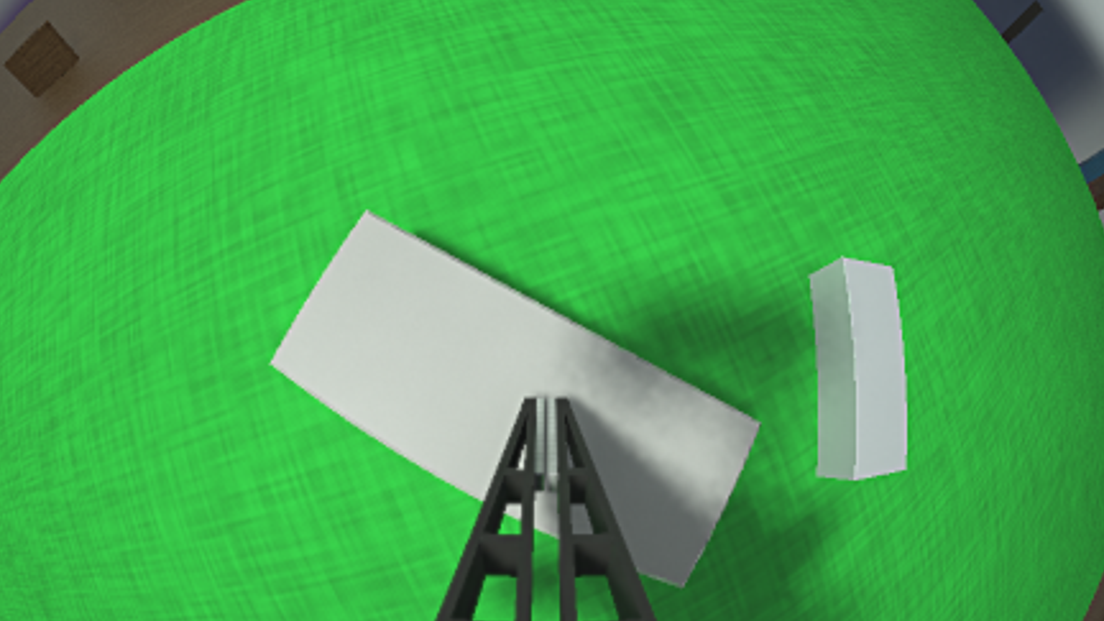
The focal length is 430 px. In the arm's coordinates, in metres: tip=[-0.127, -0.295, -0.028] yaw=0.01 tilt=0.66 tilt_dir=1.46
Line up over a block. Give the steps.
Block: at (471, 374)
Going straight down, the gripper lands at: (545, 406)
Offset right in the image ≈ -0.019 m
Offset up in the image ≈ 0.008 m
Image right, in the arm's axes = (cos(yaw), sin(yaw)) = (cos(0.01), sin(0.01)) = (1.000, 0.010)
Image up, in the arm's axes = (-sin(yaw), cos(yaw)) = (-0.010, 1.000)
Move = offset right × image right + offset up × image up = -0.019 × (1.000, 0.010) + 0.008 × (-0.010, 1.000) = (-0.019, 0.008) m
Goal = tip + move = (-0.127, -0.295) + (-0.019, 0.008) = (-0.146, -0.287) m
Distance to move = √((-0.019)² + 0.008²) = 0.021 m
Lined up to begin with (within 0.02 m)? 0.021 ≥ 0.02, so no
